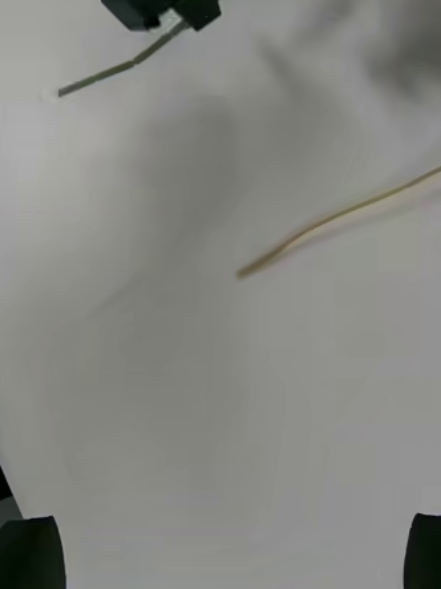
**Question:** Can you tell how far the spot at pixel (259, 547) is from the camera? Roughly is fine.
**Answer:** It's about 13 in away.

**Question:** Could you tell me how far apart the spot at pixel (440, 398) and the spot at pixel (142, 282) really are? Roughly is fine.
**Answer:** ~8 in

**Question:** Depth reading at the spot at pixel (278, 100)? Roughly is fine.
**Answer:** 15 in, roughly.

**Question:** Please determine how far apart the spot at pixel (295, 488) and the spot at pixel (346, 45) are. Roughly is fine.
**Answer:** Around 12 in.

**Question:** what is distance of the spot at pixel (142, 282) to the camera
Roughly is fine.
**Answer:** It's 15 in away.

